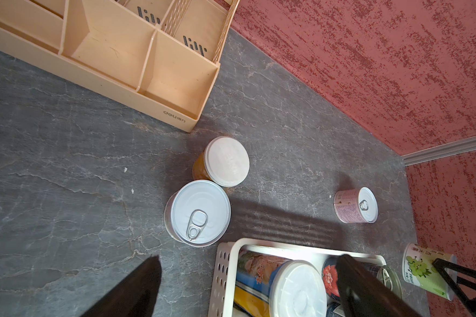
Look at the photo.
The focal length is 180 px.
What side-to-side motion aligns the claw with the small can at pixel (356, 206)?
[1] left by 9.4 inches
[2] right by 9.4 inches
[2] right by 9.4 inches
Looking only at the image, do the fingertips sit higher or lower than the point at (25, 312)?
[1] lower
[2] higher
[2] higher
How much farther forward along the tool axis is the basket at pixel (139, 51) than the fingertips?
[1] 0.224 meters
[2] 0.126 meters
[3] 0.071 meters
[1] 0.224 meters
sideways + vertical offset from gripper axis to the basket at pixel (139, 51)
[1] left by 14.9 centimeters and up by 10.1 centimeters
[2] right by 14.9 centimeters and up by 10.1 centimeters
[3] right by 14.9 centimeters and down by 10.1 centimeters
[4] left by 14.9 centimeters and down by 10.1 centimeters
[1] left by 14.9 centimeters and up by 10.1 centimeters
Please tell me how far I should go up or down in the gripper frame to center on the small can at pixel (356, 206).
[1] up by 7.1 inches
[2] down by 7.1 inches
[2] down by 7.1 inches
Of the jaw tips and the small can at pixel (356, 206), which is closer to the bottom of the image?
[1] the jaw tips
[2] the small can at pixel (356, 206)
[1] the jaw tips
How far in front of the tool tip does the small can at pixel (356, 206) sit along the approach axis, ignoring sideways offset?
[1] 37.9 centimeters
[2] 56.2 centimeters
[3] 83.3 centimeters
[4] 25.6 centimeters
[4] 25.6 centimeters
